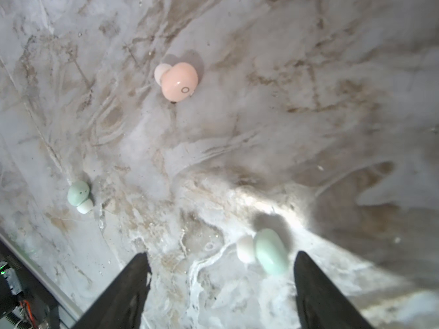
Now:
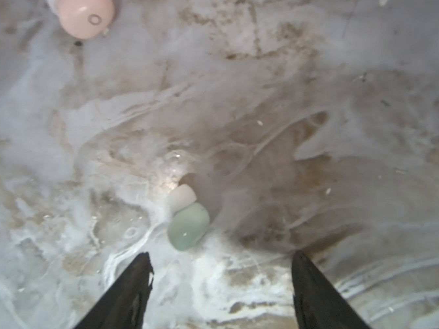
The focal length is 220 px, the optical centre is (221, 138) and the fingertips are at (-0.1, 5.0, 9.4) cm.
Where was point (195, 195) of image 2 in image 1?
[263, 224]
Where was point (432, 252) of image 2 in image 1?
out of view
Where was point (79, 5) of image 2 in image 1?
[176, 80]
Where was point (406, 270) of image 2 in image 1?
out of view
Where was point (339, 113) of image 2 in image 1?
[407, 164]
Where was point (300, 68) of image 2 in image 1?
[361, 120]
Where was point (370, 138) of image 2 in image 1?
out of view
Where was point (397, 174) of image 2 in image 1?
out of view
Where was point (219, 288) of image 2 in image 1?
[284, 310]
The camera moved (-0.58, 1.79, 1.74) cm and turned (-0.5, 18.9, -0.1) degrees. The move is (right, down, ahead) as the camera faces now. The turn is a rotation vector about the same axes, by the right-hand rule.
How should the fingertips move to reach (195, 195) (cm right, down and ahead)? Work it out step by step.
In image 1: (263, 224)
Lens distortion: small, but non-square pixels can throw off triangulation
Estimated depth ≈ 10.5 cm
Right of the camera ≈ -1.2 cm
Down from the camera ≈ 2.5 cm
Offset = (right, down, depth) − fingertips = (-1.2, 2.5, 10.5) − (-0.1, 5.0, 9.4) = (-1.1, -2.5, 1.1) cm
If I closed now, would that point be between the fingertips? no
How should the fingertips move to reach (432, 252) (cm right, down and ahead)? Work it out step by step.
In image 1: out of view, so can't triangulate
Estimated depth ≈ 9.2 cm
Right of the camera ≈ 8.9 cm
Down from the camera ≈ 4.5 cm
Offset = (right, down, depth) − fingertips = (8.9, 4.5, 9.2) − (-0.1, 5.0, 9.4) = (9.0, -0.5, -0.2) cm
If I closed now, would that point be between the fingertips? no
